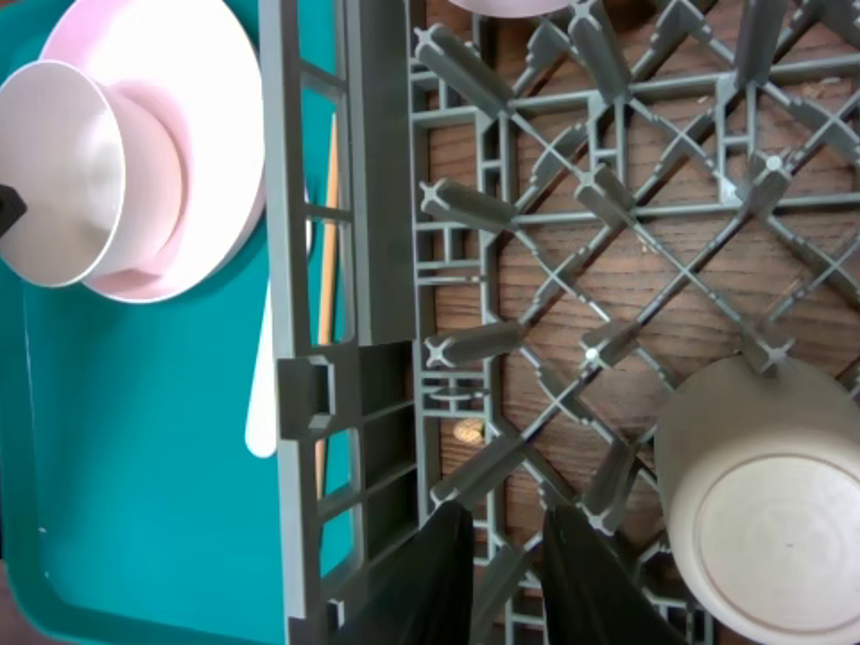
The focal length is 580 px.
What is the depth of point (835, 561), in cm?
13.4
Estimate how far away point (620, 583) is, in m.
0.07
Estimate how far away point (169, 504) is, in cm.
36.3
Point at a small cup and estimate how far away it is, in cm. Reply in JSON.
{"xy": [74, 144], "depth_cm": 34.2}
